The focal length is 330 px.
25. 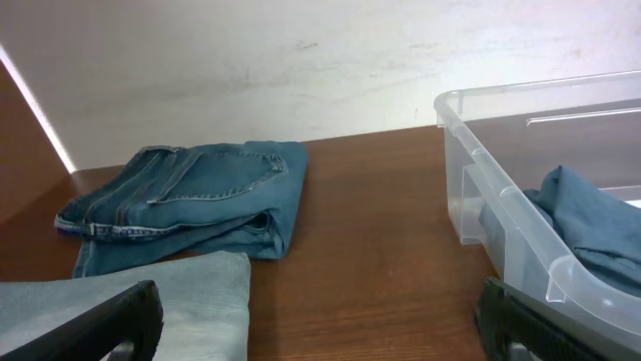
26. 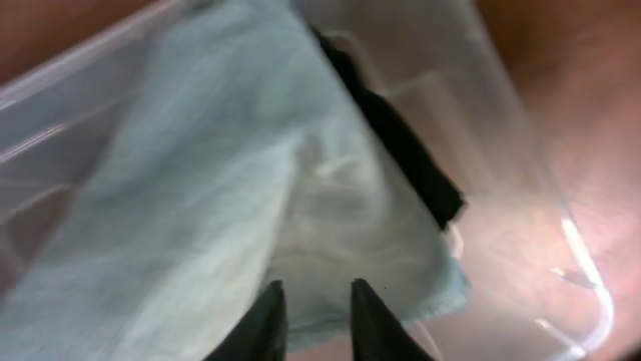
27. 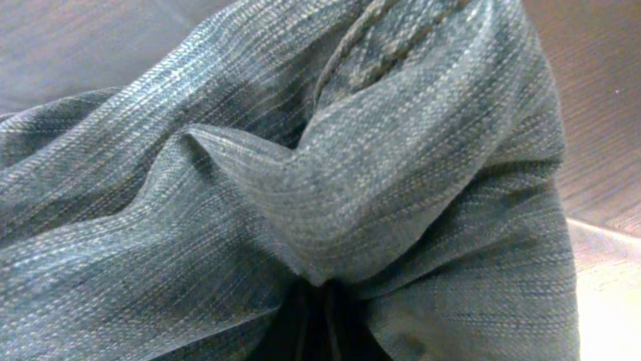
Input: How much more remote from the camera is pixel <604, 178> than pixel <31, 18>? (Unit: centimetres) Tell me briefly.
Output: Roughly 2.6 centimetres farther from the camera.
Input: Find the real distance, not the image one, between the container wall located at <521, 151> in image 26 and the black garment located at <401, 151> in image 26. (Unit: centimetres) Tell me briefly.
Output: Roughly 16.4 centimetres.
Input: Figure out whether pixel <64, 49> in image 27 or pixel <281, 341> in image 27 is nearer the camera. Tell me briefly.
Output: Pixel <281, 341> in image 27 is closer.
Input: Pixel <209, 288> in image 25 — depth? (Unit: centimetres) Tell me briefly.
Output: Its depth is about 27.5 centimetres.
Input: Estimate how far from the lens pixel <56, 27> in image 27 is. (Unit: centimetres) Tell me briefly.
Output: Roughly 12.7 centimetres from the viewpoint.
